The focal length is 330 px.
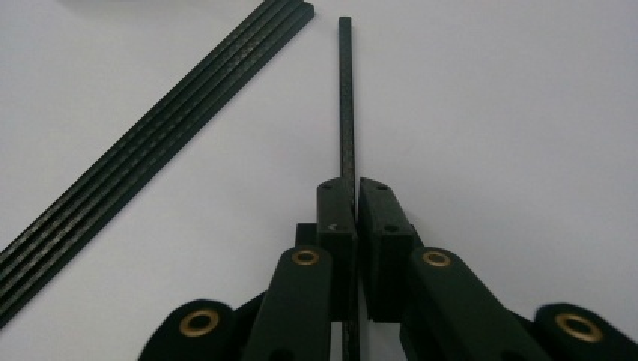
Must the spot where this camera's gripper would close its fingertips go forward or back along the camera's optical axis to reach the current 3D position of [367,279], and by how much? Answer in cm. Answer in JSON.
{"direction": "back", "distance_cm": 3.3}

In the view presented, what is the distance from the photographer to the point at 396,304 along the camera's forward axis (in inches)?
2.95

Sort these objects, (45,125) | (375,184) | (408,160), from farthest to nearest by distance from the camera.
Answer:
(45,125) > (408,160) > (375,184)

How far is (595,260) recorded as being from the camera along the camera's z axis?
0.11 meters

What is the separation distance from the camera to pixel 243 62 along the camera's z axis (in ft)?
0.49

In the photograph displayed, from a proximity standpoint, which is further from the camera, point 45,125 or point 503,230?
point 45,125

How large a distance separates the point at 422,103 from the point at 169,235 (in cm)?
11.3

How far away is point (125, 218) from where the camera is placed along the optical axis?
0.12 meters

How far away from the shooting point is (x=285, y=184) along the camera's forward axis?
0.412ft

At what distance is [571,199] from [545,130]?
30mm

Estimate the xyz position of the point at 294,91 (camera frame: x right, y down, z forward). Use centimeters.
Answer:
(-1.1, -4.0, 14.6)

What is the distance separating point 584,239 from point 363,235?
8.2 cm

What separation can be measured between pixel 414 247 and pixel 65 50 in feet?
0.65

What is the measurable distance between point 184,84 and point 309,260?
11.3cm

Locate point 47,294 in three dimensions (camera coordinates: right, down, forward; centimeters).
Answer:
(-9.5, 4.0, 11.3)

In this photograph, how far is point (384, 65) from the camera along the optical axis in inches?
5.87

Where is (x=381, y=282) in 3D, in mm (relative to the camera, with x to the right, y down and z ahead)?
(14, 23, 74)

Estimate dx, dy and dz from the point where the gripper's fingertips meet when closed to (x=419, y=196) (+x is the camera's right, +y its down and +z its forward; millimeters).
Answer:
(28, -1, 7)

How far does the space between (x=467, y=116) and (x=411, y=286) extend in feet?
0.30

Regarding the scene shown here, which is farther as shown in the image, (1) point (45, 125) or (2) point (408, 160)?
(1) point (45, 125)

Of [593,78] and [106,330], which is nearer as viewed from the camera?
[106,330]

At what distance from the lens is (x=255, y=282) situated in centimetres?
11.0

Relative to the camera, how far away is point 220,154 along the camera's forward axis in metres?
0.13

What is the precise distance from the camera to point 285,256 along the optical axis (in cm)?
7.0

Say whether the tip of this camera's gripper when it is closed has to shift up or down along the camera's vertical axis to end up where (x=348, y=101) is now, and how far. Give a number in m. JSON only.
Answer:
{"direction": "up", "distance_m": 0.040}

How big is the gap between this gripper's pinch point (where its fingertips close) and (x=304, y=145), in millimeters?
32

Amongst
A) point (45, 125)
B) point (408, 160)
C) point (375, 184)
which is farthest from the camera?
point (45, 125)
